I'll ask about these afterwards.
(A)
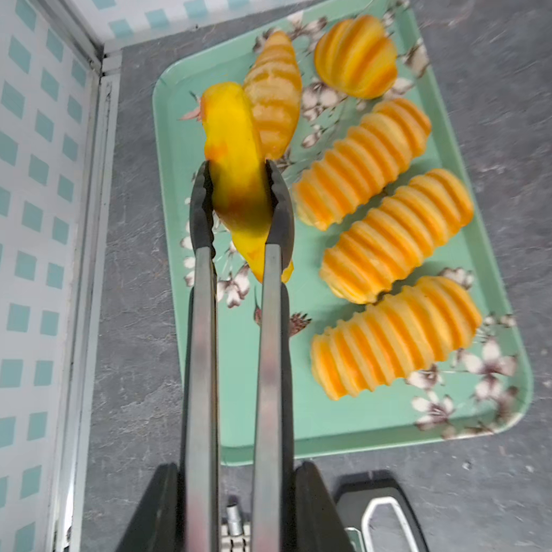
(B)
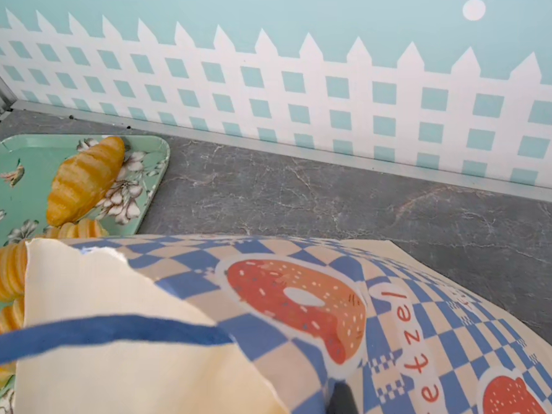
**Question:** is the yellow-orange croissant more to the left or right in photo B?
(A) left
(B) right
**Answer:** (A)

